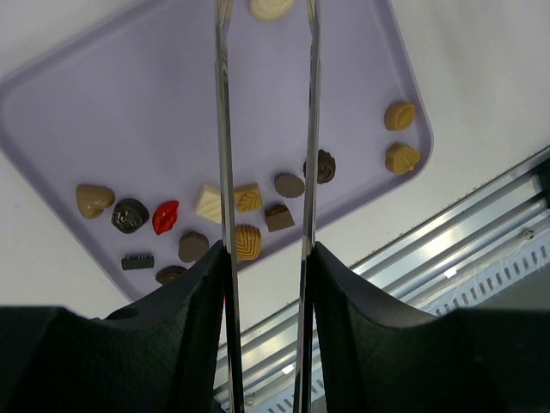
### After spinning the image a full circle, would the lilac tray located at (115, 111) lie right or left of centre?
Left.

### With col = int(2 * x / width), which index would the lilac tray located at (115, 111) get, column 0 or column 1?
Column 0.

